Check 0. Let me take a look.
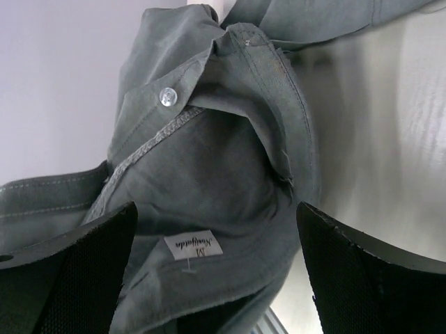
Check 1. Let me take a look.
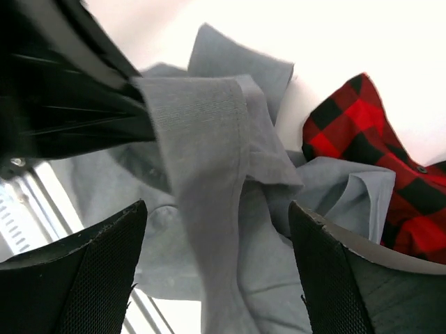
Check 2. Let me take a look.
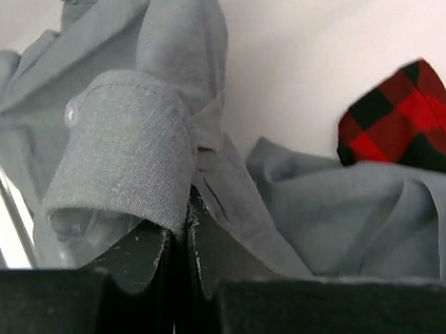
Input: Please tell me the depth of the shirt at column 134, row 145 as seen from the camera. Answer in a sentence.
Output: From the lens, the shirt at column 134, row 145 is about 11.9 cm away.
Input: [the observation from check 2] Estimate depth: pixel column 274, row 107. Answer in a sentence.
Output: Seen from the camera, pixel column 274, row 107 lies at a depth of 40.1 cm.
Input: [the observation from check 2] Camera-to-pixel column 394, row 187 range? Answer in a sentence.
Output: Seen from the camera, pixel column 394, row 187 lies at a depth of 32.2 cm.
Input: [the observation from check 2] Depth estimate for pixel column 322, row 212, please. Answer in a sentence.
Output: Pixel column 322, row 212 lies at roughly 33.0 cm from the camera.
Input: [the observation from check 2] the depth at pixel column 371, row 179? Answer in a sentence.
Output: The camera sees pixel column 371, row 179 at a depth of 32.5 cm.
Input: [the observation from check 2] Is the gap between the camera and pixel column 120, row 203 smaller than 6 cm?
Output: nope
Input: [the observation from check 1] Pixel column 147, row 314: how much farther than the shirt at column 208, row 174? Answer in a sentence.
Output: The front-to-back separation from the shirt at column 208, row 174 back to pixel column 147, row 314 is 22.0 cm.
